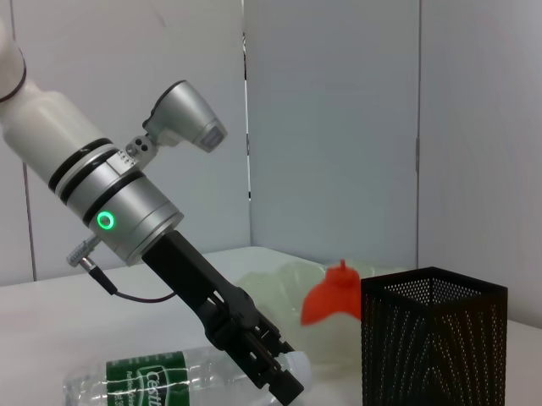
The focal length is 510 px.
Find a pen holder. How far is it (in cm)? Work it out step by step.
Location: (432, 337)
Endpoints: (362, 336), (506, 336)
Span in the image = 506 − 362 = 144 px
Physical span ≈ 9.7 cm
Distance from the camera = focal length × physical span / span in the image = 510 × 9.7 / 144 = 34.4 cm
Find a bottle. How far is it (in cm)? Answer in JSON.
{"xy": [160, 377], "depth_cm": 35.6}
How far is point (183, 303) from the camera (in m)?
0.685
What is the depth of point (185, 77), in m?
0.938
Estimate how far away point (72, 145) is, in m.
0.368
